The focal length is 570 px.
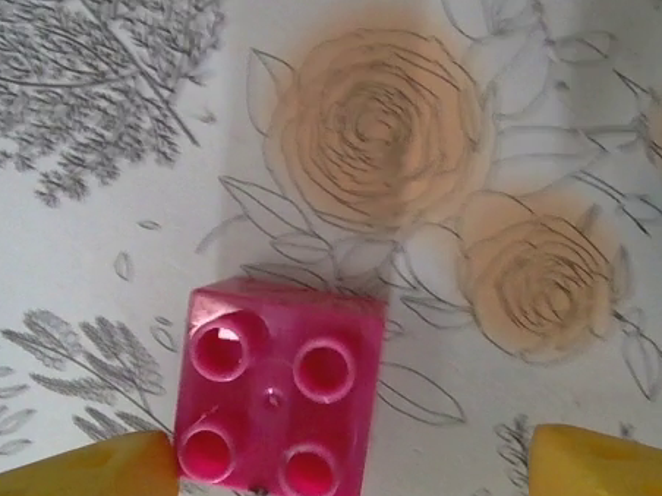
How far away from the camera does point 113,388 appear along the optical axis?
114mm

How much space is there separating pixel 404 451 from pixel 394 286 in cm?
3.1

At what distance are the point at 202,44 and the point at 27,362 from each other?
72 millimetres

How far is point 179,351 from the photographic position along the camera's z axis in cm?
11.2

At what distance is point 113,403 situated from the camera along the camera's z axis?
0.114 metres

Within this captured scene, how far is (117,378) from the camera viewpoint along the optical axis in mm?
114

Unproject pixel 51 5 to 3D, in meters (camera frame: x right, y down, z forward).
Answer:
(-0.054, -0.047, 0.111)

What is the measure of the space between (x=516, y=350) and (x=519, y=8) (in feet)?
0.205

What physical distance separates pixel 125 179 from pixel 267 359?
4.7 centimetres

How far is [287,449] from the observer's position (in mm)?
91

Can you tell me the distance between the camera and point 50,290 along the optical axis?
4.49 inches

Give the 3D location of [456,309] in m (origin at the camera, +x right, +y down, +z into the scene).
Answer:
(0.023, 0.011, 0.105)

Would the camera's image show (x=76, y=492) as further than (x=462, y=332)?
No

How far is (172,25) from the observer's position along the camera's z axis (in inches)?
4.28

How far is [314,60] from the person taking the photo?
10.6cm

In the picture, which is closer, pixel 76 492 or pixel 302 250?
pixel 76 492

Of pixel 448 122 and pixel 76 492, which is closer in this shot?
pixel 76 492
